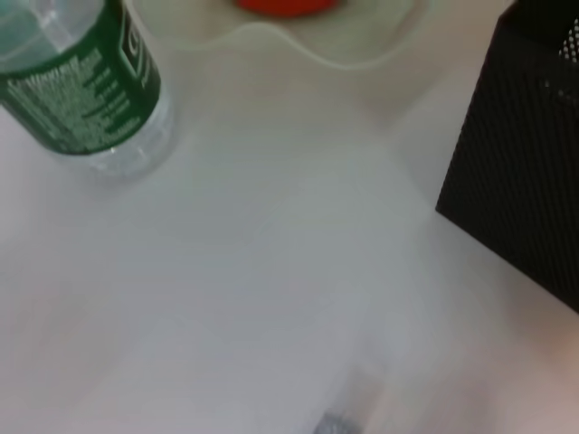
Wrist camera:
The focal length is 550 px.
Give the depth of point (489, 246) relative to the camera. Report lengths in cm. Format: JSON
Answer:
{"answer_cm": 21.6}
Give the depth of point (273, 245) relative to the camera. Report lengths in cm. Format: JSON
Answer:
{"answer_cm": 22.8}
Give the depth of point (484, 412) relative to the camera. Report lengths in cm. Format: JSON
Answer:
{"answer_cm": 19.7}
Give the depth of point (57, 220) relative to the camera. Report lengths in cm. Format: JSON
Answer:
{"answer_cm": 24.2}
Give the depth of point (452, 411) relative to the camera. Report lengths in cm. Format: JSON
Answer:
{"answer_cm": 19.9}
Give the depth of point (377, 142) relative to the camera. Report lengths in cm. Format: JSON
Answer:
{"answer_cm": 24.1}
